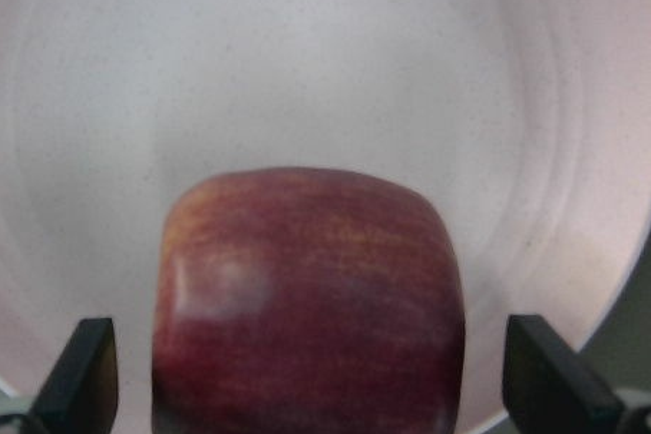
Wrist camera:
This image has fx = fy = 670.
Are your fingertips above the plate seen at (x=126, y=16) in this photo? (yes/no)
No.

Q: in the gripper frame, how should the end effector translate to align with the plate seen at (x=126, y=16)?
That's 5 centimetres to the left and 7 centimetres up.

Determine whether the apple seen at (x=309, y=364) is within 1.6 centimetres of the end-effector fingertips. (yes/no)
no

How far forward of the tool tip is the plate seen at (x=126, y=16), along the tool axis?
The plate seen at (x=126, y=16) is 3 centimetres ahead.

